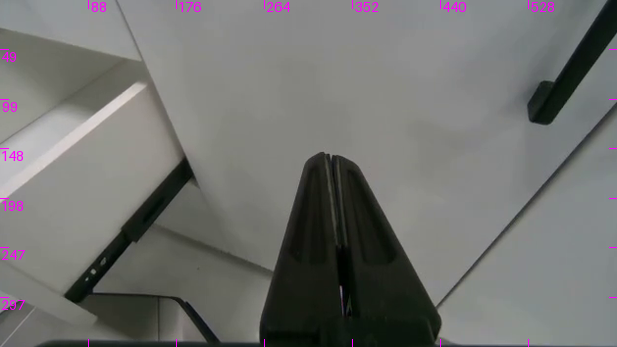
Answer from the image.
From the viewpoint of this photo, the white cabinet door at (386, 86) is 232 millimeters away.
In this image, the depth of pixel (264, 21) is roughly 230 millimeters.
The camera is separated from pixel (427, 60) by 207 millimeters.
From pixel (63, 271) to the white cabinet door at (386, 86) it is 373 millimeters.
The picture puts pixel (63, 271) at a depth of 336 millimeters.
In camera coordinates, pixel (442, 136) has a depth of 247 millimeters.
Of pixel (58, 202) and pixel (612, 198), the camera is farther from pixel (58, 202).
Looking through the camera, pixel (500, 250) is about 323 millimeters away.
